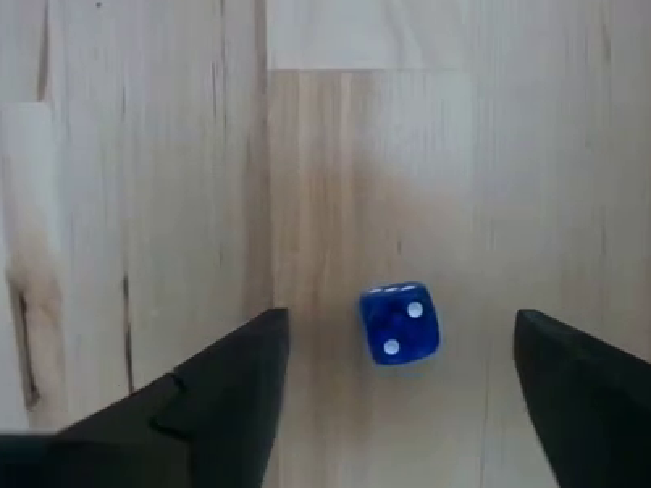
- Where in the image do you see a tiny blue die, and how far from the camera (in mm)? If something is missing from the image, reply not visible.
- column 398, row 323, 101mm
